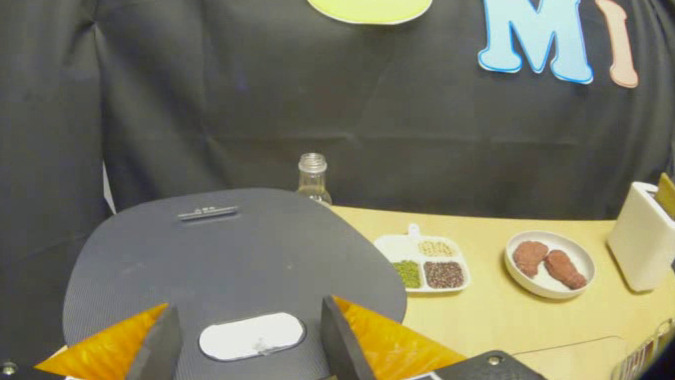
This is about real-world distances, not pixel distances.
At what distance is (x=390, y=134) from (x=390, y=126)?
0.069ft

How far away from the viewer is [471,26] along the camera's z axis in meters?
0.611

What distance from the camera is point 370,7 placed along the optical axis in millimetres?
583

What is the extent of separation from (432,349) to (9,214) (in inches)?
32.27

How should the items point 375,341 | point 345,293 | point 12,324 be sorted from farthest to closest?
point 12,324 → point 345,293 → point 375,341

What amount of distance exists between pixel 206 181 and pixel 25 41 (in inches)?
25.24

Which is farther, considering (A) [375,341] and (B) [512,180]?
(B) [512,180]

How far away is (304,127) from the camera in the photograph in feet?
2.356

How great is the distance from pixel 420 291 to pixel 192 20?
797 mm

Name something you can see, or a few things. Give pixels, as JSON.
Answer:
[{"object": "rice cooker", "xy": [231, 248]}, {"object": "white oval button", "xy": [251, 336]}]

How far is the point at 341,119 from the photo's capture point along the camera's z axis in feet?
2.328

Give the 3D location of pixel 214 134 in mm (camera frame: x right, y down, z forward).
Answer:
(-300, -155, 728)

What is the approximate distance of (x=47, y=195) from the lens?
1.740 ft

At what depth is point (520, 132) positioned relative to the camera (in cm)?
70.2

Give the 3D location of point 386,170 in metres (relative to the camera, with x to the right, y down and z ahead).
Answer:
(0.120, -0.051, 0.762)

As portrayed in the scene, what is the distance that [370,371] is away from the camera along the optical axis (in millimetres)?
95

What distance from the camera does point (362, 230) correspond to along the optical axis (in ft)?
2.055

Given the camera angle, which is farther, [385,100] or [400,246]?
[385,100]
